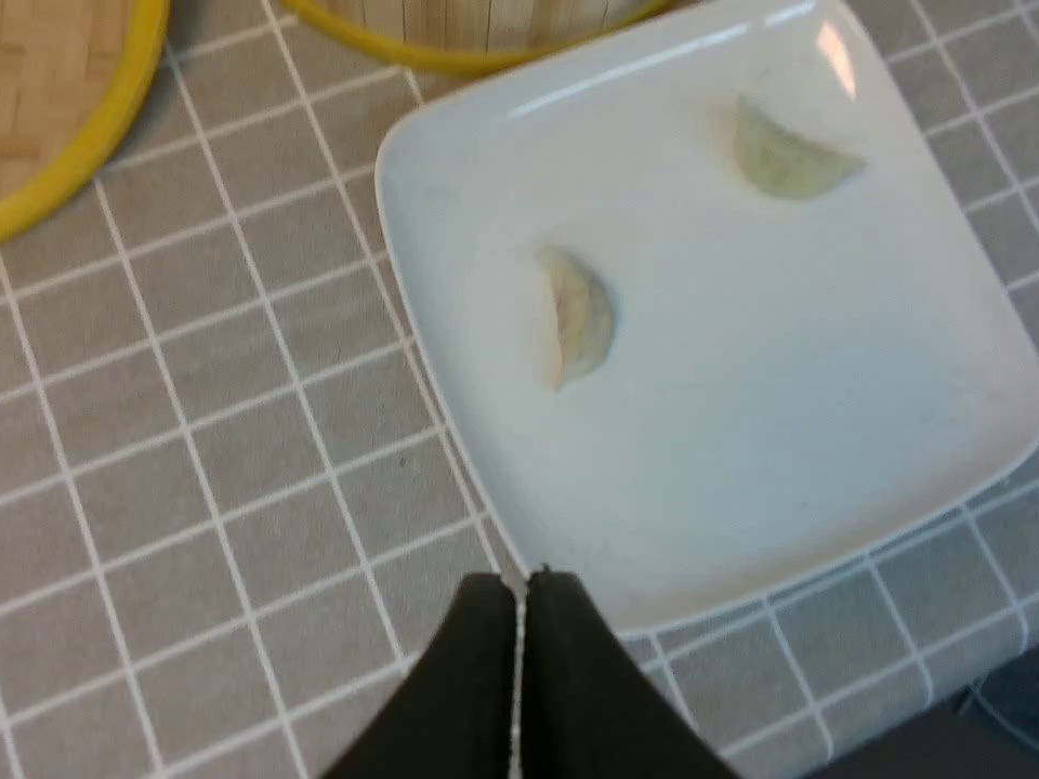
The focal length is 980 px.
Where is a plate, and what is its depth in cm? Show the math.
Pixel: (813, 398)
Edges: (589, 45), (822, 568)
Apparent size = √((822 − 589)² + (568 − 45)²) = 573 px
True size ≈ 24.3 cm
Distance from the camera = focal length × true size ÷ apparent size = 980 × 24.3 ÷ 573 = 41.6 cm
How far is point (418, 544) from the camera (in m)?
0.391
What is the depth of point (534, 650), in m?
0.097
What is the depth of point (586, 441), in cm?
40.1
